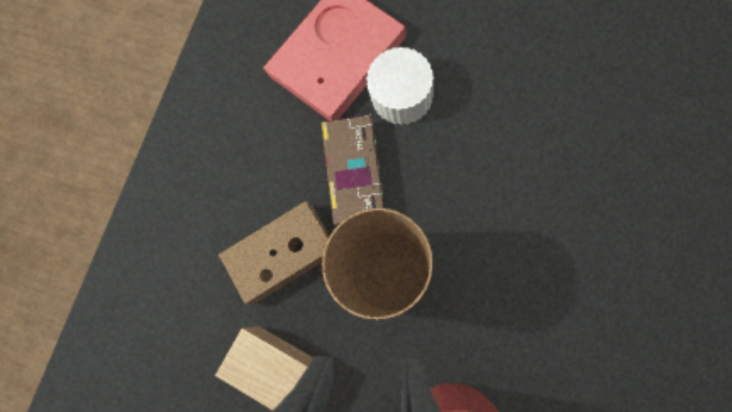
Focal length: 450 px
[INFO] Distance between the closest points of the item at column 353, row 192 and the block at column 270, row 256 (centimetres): 1
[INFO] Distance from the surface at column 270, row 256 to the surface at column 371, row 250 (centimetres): 8
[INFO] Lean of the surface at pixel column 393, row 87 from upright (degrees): 90
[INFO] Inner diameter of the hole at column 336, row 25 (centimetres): 4
